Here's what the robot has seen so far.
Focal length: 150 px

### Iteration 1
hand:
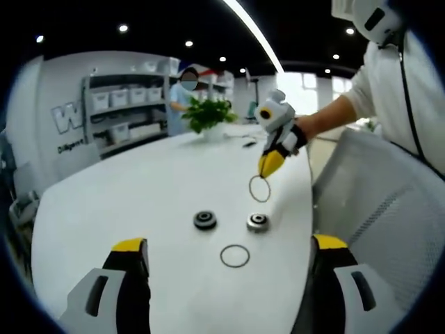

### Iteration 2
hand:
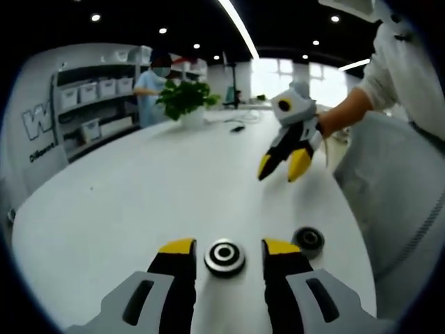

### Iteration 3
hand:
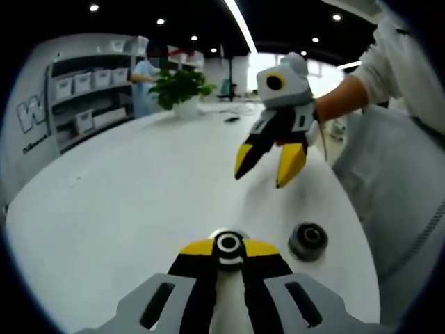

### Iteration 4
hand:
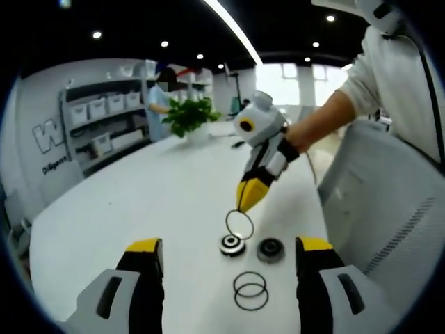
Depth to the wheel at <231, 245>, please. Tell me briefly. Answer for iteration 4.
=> 21 centimeters or so.
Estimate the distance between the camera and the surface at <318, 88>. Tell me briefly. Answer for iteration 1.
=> Close to 382 centimeters.
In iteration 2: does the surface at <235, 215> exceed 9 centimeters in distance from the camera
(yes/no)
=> Yes
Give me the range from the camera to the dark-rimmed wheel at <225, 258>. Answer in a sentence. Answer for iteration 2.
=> It's roughly 13 centimeters from the lens.
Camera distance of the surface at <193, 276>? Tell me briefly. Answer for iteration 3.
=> Around 6 centimeters.
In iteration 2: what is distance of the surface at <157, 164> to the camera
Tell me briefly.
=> 39 centimeters.
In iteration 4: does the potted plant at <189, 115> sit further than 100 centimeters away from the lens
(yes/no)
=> No
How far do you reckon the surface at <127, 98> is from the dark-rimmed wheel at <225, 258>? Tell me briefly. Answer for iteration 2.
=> ~297 centimeters
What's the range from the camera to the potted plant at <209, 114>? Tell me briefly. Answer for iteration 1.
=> Estimated at 87 centimeters.
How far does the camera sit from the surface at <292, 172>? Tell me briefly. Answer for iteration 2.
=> Roughly 18 centimeters.
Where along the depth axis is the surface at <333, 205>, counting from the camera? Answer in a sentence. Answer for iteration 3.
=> I'd estimate 18 centimeters.
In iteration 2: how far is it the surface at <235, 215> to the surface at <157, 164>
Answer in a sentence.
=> That's roughly 29 centimeters.
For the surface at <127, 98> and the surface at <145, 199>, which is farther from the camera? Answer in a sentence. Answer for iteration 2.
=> The surface at <127, 98> is further.
